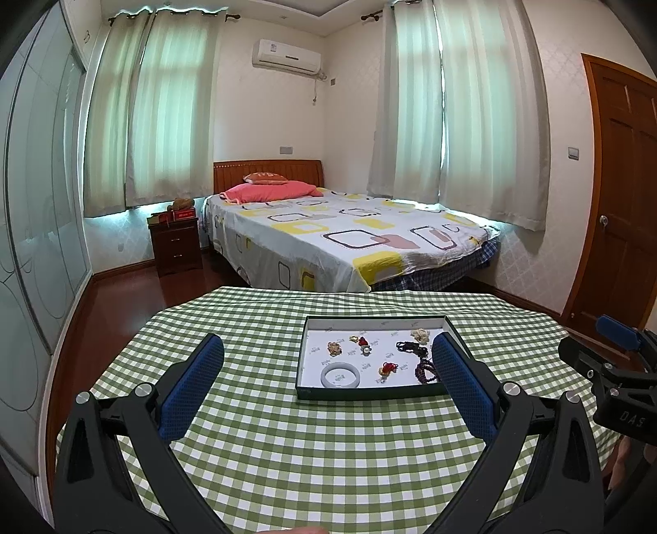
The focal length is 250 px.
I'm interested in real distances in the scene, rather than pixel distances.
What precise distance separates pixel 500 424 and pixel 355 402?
1.188 feet

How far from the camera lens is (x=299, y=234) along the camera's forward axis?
103.3 cm

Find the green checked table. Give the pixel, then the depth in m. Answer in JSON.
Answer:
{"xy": [288, 443], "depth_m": 0.291}

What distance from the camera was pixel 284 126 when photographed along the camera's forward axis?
262.4cm

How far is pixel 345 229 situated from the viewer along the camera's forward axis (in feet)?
3.792

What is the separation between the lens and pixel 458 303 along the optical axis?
70.4cm

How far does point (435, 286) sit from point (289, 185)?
5.723 ft

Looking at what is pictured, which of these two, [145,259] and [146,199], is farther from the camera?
[145,259]

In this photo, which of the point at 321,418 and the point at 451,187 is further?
the point at 451,187

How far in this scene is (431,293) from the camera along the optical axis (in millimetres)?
758

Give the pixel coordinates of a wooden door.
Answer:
[616,205]

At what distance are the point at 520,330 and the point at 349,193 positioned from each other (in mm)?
2485

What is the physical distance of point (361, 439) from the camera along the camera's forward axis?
0.987 ft

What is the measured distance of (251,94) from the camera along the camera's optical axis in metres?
2.231

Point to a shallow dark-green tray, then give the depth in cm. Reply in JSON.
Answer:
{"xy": [361, 394], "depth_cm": 36.3}

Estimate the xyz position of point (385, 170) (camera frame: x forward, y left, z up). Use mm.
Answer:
(2211, -531, 886)

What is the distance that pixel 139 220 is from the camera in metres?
1.896

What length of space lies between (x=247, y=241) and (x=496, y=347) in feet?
4.162

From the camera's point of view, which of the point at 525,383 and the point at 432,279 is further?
the point at 432,279

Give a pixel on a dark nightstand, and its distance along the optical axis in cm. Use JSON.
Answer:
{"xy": [177, 242], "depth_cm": 191.3}

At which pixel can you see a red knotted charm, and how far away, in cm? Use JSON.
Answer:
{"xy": [387, 368], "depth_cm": 42.2}

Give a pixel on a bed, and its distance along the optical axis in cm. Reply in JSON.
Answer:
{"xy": [348, 234], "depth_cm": 107.0}

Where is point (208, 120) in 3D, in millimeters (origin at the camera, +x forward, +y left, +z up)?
(1927, 1139, 1375)
